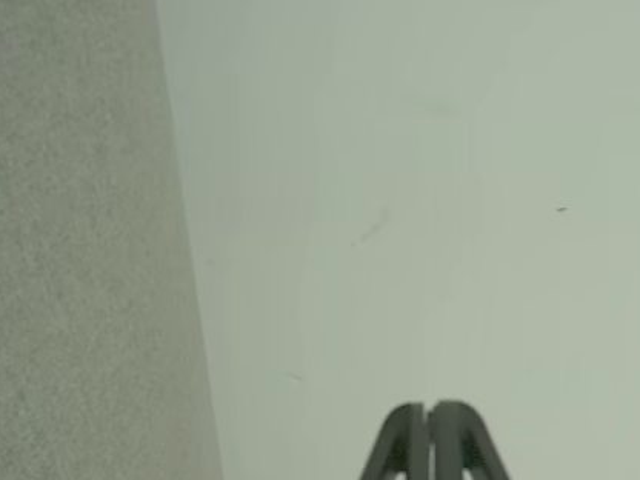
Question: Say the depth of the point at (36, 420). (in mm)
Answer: Roughly 213 millimetres.

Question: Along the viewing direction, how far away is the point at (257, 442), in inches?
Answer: The point at (257, 442) sits about 26 inches away.

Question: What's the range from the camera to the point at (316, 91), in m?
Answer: Maybe 0.54 metres.

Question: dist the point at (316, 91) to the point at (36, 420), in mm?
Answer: It's about 369 millimetres.

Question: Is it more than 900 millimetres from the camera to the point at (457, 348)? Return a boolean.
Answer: false

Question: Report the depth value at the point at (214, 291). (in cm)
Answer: About 61 centimetres from the camera.

